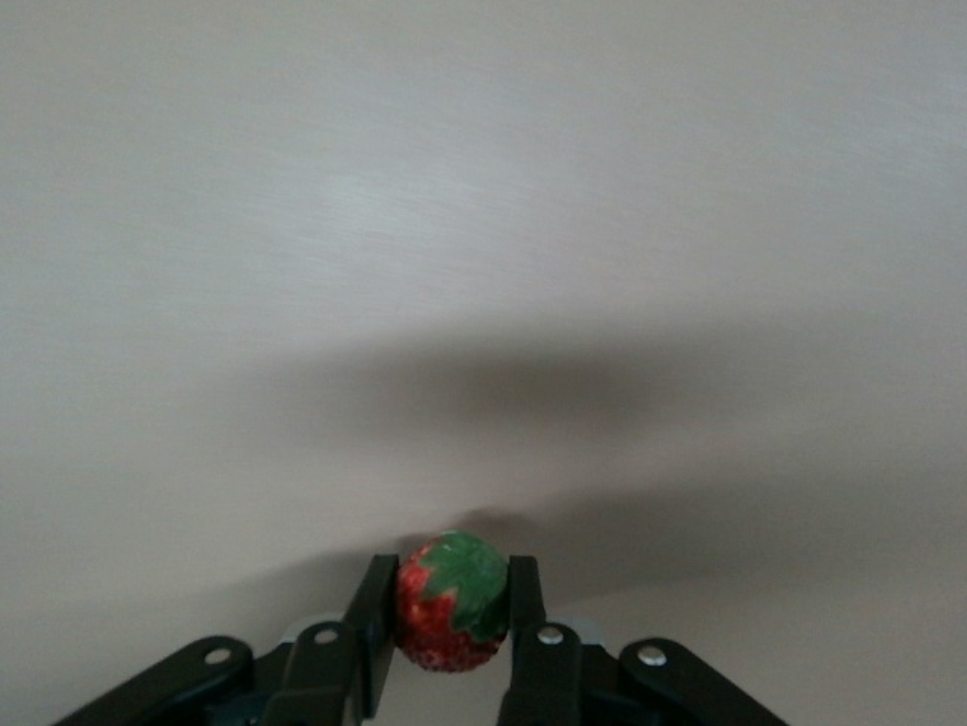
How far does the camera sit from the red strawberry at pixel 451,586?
13 centimetres
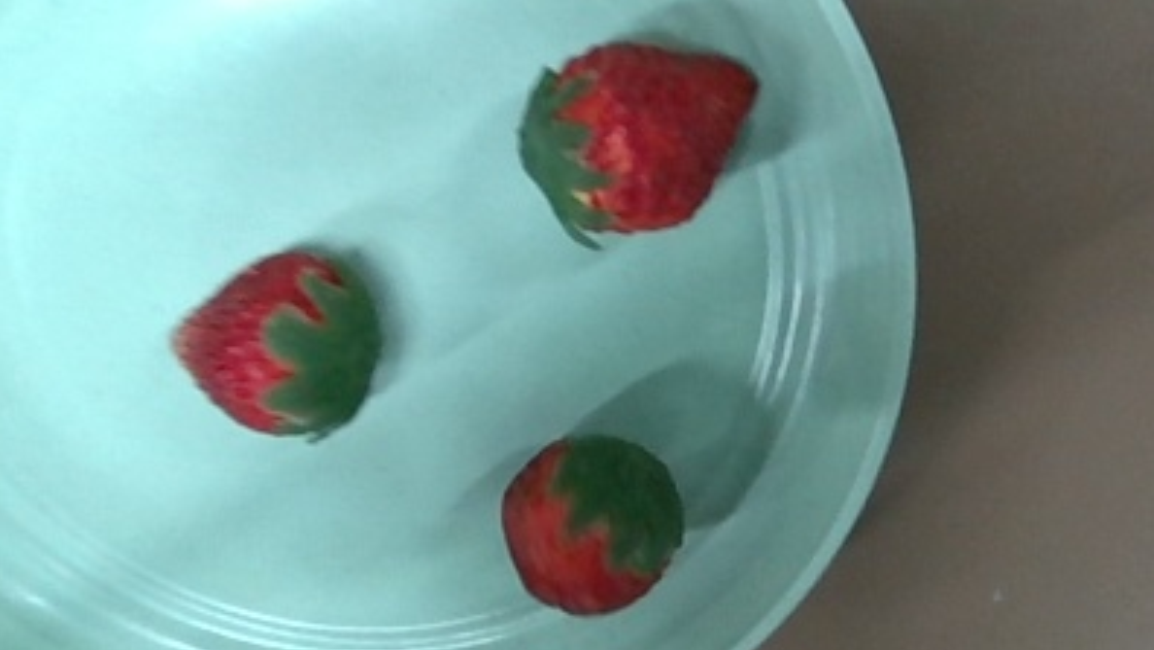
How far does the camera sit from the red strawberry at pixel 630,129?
16 centimetres
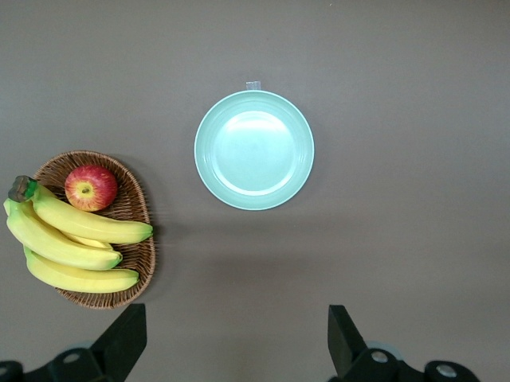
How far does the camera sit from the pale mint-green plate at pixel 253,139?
52 centimetres
